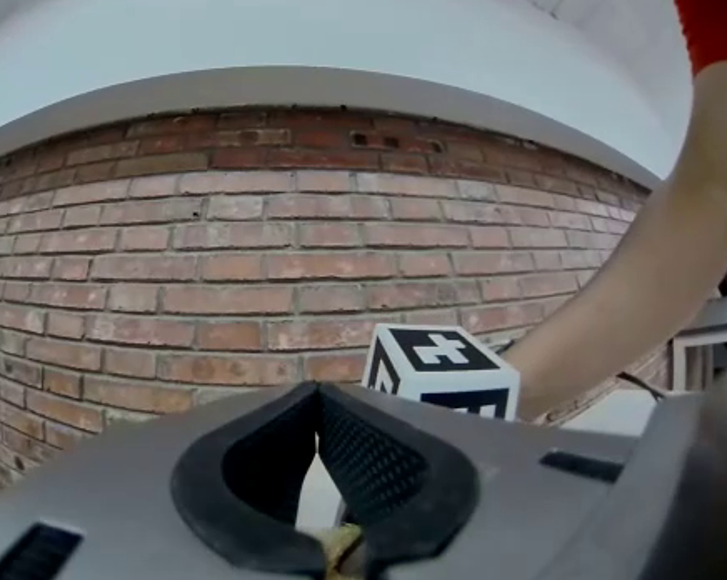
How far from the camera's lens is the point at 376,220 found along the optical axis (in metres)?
0.495

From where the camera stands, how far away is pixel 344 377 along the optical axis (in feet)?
1.399

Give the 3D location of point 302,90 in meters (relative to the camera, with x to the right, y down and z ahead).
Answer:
(-0.109, -0.405, 0.407)

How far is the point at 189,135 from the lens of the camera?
0.409 m

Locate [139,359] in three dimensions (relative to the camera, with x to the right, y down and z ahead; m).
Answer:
(-0.383, 0.136, 0.332)

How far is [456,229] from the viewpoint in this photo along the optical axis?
538 millimetres

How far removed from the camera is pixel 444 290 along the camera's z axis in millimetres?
505

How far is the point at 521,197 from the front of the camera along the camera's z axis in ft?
2.027

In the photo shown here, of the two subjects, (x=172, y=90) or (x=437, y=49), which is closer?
(x=172, y=90)

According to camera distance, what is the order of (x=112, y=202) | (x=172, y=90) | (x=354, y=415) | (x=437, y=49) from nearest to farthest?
(x=354, y=415)
(x=172, y=90)
(x=112, y=202)
(x=437, y=49)

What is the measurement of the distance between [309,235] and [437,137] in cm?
43.1

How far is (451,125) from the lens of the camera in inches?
23.50

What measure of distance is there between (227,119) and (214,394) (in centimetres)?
58.3

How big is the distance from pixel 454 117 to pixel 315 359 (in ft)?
2.071

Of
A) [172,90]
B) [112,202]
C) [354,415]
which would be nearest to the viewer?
[354,415]

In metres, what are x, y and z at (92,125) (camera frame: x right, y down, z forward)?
(-0.631, -0.383, 0.304)

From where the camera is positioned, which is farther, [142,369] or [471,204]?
[471,204]

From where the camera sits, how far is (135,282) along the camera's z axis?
0.349m

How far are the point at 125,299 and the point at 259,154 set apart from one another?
39.8cm

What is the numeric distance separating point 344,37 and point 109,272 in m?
0.701

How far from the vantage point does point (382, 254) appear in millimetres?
482

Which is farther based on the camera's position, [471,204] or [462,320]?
[471,204]

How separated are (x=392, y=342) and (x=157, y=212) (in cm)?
50.6
